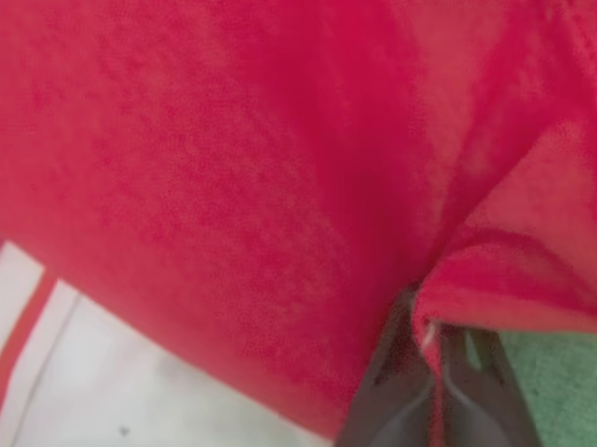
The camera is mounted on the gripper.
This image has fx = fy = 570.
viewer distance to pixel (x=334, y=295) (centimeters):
9.5
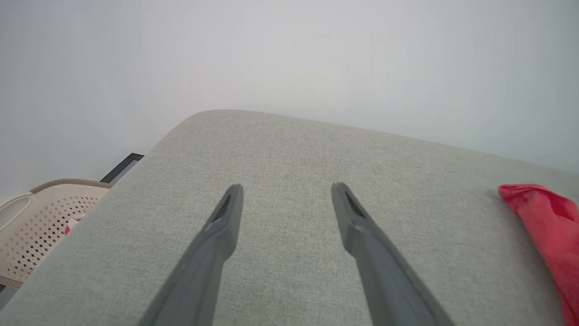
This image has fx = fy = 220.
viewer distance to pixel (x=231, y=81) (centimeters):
51.8
